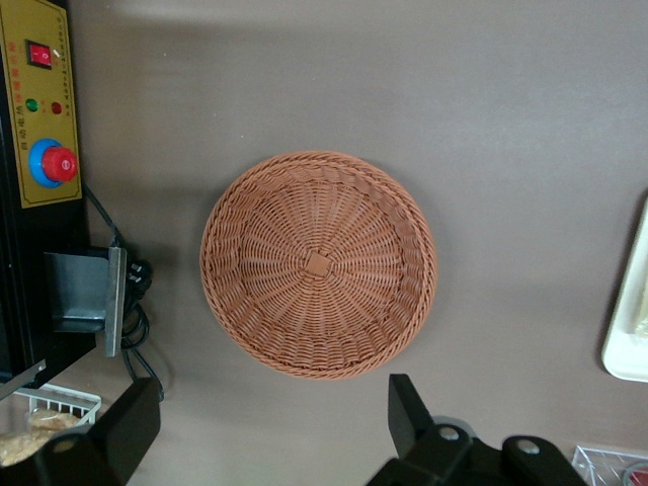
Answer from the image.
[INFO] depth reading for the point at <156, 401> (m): 0.14
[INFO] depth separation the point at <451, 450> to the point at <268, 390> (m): 0.50
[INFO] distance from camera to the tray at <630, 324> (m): 0.51
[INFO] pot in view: NO
